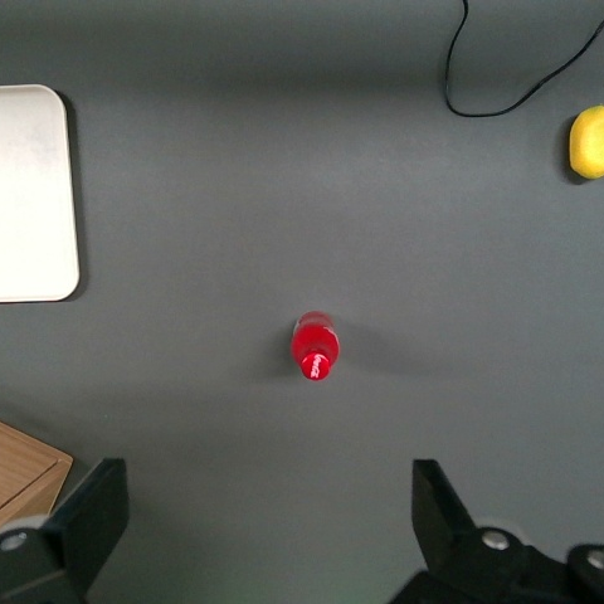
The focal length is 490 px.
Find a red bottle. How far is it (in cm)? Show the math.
Position in the image: (315, 342)
Opposite edges: (291, 353), (336, 338)
Size in the image = √((336 − 291)² + (353 − 338)²) = 47 px
True size ≈ 4.8 cm
Distance from the camera = focal length × true size ÷ size in the image = 490 × 4.8 ÷ 47 = 50.0 cm
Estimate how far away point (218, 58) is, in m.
0.594
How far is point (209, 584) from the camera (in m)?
0.680
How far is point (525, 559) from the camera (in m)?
0.089
